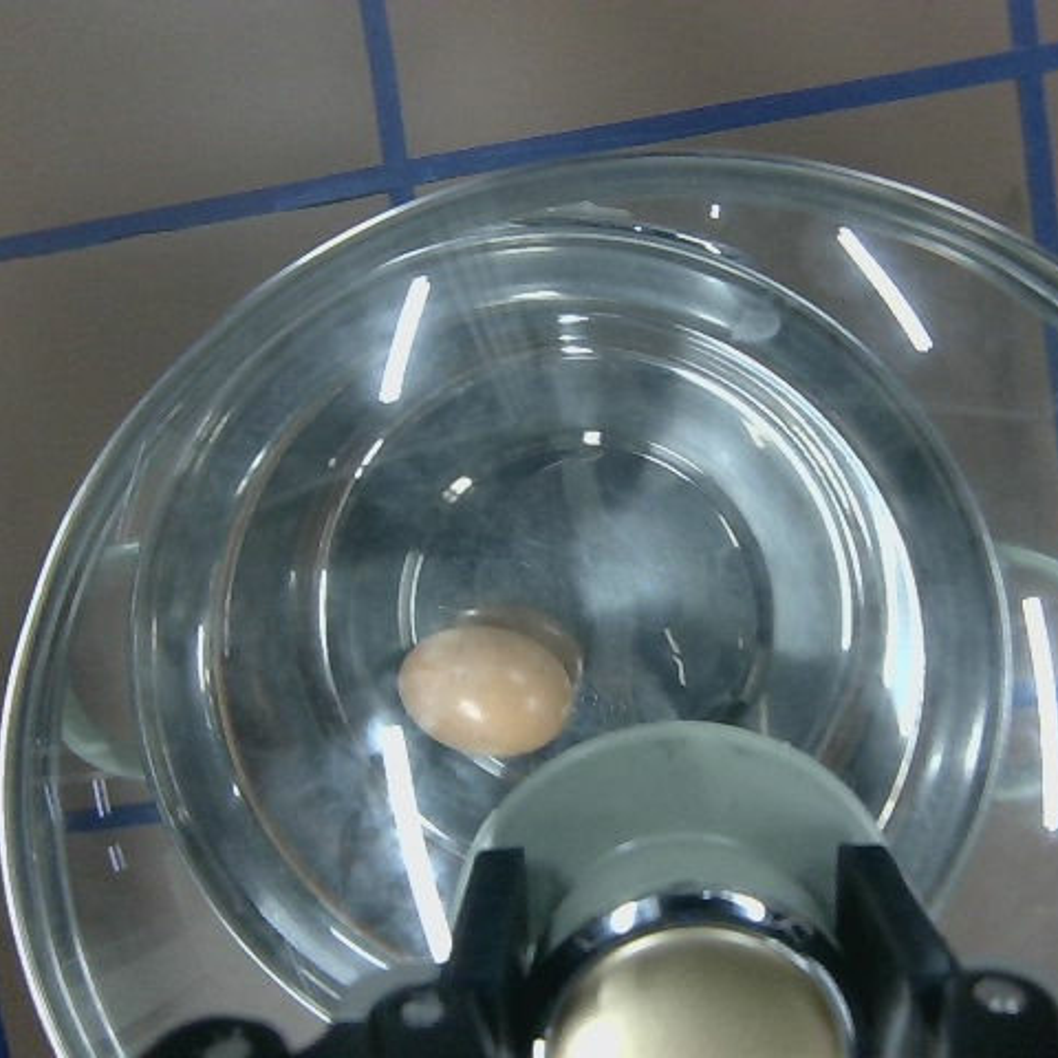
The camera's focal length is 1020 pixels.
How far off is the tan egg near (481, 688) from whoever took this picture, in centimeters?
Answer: 29.3
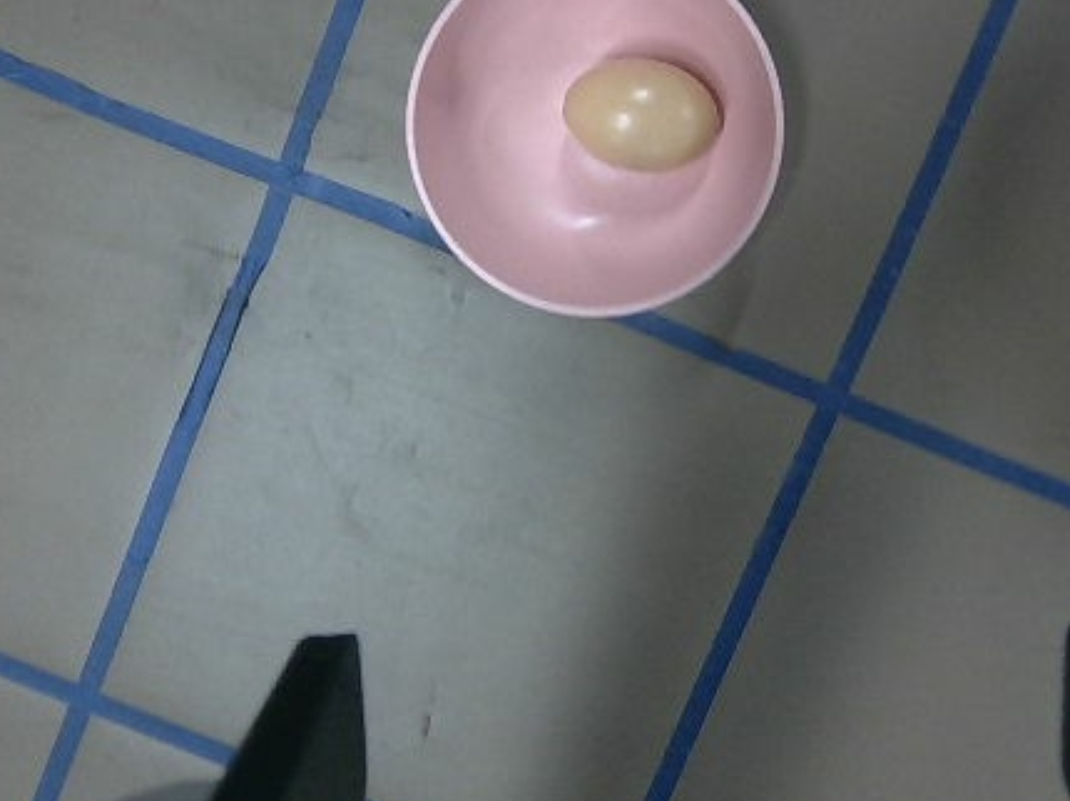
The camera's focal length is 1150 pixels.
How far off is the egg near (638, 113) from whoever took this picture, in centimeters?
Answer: 43.0
